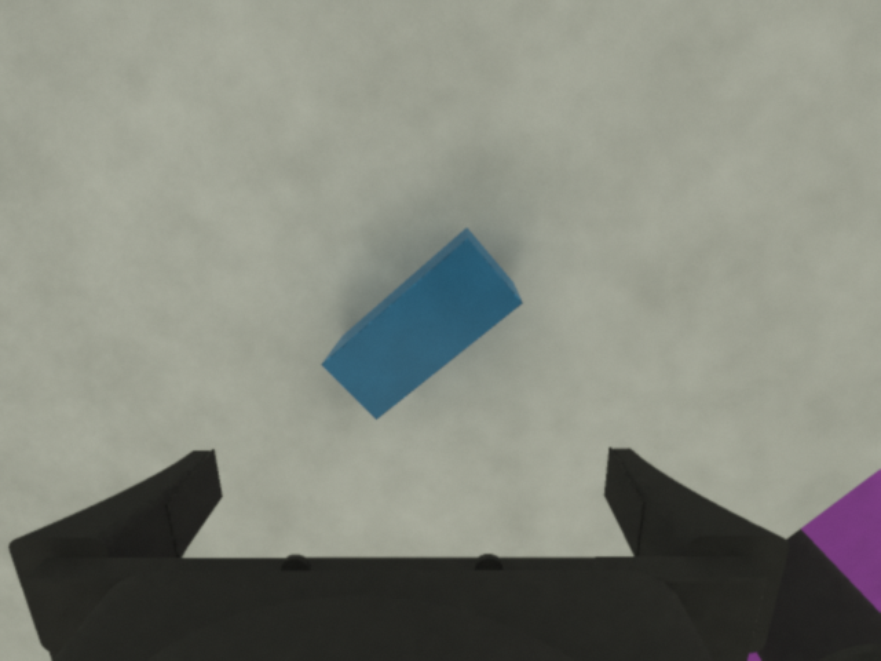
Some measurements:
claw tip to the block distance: 4.1 inches
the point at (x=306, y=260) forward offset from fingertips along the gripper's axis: 6.0 inches
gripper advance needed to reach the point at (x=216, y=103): 6.0 inches
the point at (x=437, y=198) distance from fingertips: 6.4 inches
